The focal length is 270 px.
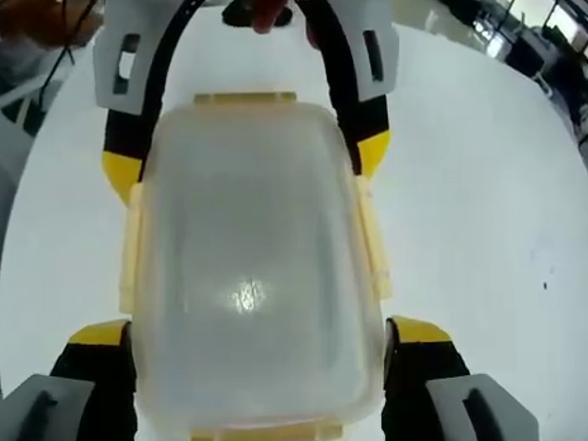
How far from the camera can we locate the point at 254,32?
0.29 m

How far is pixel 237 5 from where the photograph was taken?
281 mm

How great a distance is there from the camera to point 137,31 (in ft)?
0.21

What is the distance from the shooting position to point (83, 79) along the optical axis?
221 mm

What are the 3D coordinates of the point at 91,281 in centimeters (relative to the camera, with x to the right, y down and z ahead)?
(-14.5, 5.0, 15.3)

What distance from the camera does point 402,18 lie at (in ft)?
6.52

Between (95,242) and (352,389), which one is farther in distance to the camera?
(95,242)

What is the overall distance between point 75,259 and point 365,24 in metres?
0.24

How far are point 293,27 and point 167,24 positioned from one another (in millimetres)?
321

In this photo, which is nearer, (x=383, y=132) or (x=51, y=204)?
(x=383, y=132)

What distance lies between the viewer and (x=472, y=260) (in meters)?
0.21

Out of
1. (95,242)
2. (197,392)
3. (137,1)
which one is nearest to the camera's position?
(137,1)

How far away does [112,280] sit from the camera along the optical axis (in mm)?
157

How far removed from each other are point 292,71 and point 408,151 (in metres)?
0.15

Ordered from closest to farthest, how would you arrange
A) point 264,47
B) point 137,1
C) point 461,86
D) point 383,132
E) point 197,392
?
point 137,1 < point 197,392 < point 383,132 < point 264,47 < point 461,86

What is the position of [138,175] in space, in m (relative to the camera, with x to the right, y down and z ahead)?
(-0.077, -0.021, 0.117)

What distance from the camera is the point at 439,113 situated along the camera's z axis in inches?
11.30

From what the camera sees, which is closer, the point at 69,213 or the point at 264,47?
the point at 69,213

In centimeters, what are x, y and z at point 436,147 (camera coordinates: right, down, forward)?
(16.0, -7.5, 25.9)

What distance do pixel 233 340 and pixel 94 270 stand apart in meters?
0.13

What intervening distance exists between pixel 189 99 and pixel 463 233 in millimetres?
295

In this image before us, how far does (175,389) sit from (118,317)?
8.7cm

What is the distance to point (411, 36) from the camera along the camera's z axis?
0.38 meters
